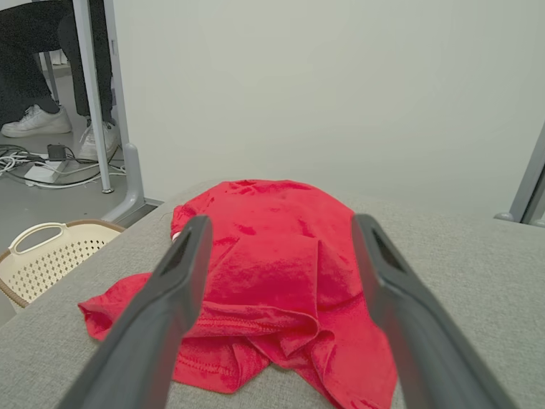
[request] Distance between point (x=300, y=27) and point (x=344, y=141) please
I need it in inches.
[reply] 10.1
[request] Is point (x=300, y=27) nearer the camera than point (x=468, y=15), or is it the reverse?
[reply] point (x=468, y=15)
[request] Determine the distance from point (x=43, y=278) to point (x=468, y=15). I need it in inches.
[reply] 38.8
